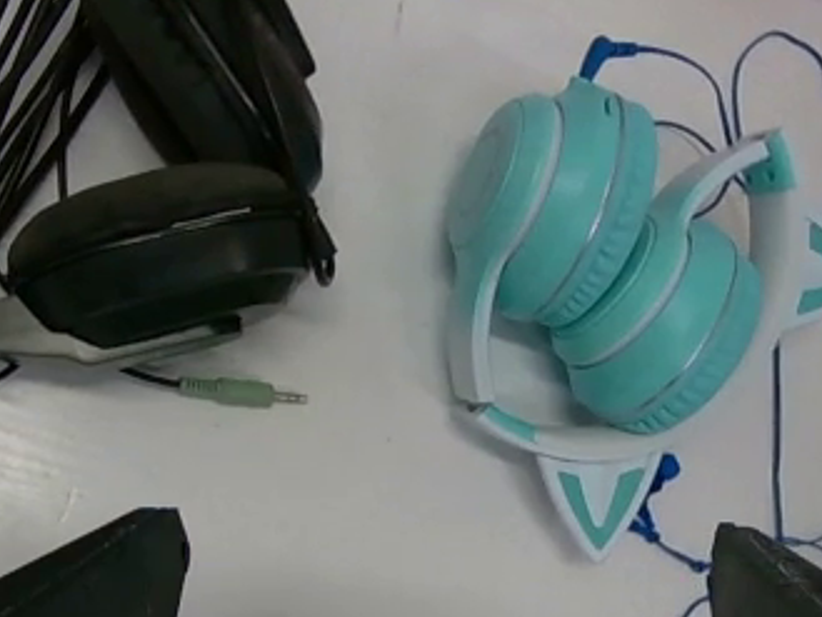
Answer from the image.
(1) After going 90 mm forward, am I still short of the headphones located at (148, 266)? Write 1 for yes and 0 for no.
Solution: 1
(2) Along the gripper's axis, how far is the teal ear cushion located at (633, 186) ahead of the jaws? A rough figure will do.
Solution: About 199 mm along the axis.
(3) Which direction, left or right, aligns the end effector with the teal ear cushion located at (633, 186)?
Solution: Right, judging by the image.
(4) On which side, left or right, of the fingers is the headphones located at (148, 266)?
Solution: I'm going with left.
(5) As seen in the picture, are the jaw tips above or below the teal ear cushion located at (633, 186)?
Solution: The jaw tips appear below the teal ear cushion located at (633, 186) in the picture.
